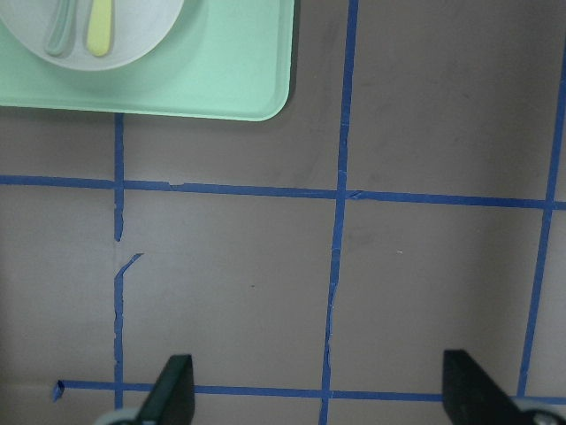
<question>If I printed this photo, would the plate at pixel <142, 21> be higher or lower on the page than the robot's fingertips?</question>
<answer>The plate at pixel <142, 21> is higher in the photo.</answer>
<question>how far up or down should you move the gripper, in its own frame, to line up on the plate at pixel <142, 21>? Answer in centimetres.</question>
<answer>Shift 22.7 centimetres up.</answer>
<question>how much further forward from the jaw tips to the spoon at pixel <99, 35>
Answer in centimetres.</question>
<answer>Estimated 28.1 centimetres.</answer>
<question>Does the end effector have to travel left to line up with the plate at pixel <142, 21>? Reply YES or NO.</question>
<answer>YES</answer>
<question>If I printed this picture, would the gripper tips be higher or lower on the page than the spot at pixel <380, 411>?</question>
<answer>In the picture, the gripper tips appear higher than the spot at pixel <380, 411>.</answer>
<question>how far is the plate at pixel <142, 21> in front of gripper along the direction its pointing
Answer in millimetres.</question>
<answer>Still 285 millimetres.</answer>
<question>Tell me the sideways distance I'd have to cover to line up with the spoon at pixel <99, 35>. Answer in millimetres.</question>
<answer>It comes to 205 millimetres left.</answer>
